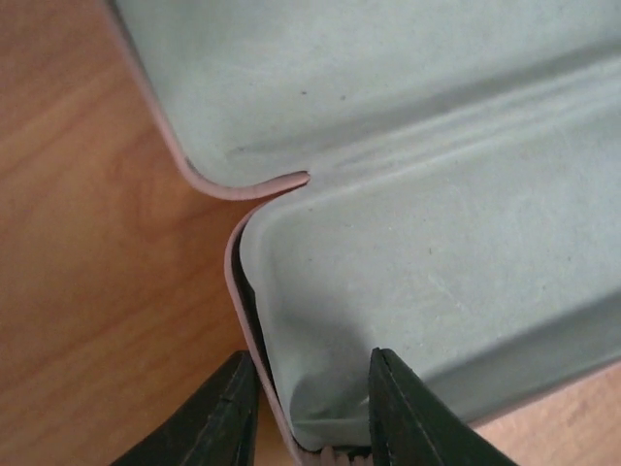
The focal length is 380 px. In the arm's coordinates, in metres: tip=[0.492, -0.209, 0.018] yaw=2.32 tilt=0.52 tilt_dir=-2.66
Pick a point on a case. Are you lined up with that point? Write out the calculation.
Case: at (437, 244)
Spot straight below the gripper: (311, 370)
Offset right in the picture: about 0.035 m
Offset up in the picture: about 0.033 m
Picture right, in the arm's axes = (cos(yaw), sin(yaw)) = (cos(2.32), sin(2.32)) = (-0.681, 0.732)
Picture up, in the arm's axes = (-sin(yaw), cos(yaw)) = (-0.732, -0.681)
Move = offset right * picture right + offset up * picture up = 0.035 * (-0.681, 0.732) + 0.033 * (-0.732, -0.681) = (-0.048, 0.003) m
Target = tip + move = (0.492, -0.209) + (-0.048, 0.003) = (0.444, -0.206) m
Length of the move = sqrt((-0.048)^2 + 0.003^2) = 0.048 m
Lined up (within 0.02 m)? 0.048 >= 0.02, so no
